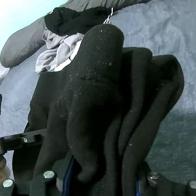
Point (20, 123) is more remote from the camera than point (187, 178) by 402 mm.
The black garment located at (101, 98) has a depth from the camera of 84 mm.
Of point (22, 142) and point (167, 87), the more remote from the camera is point (22, 142).
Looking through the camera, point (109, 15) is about 745 mm away.
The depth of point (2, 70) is 1282 mm.
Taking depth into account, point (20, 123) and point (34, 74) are 333 mm apart.
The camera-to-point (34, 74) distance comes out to 798 mm.
